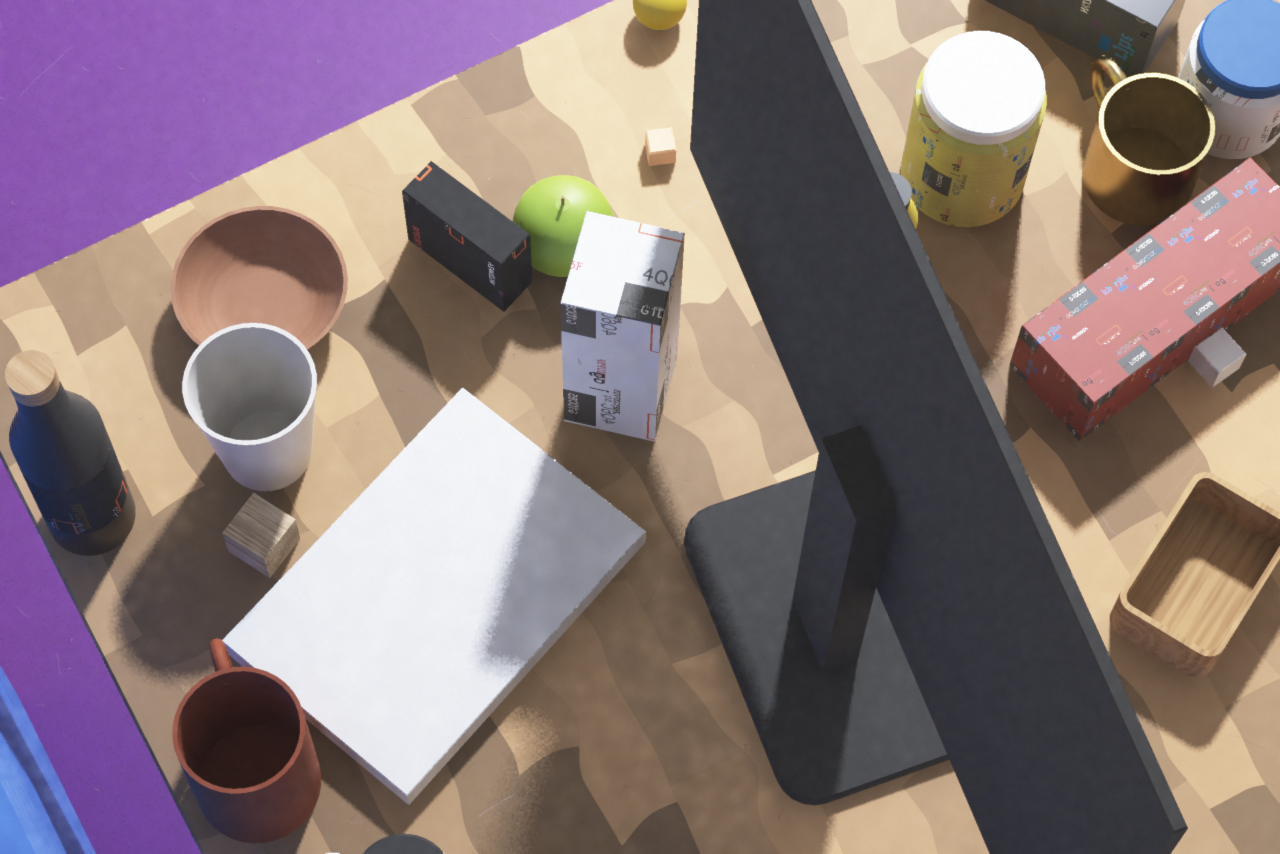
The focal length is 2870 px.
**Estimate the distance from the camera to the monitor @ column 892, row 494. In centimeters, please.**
roughly 167 cm

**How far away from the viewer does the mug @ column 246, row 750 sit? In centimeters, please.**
roughly 188 cm

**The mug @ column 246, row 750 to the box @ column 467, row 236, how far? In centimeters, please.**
roughly 38 cm

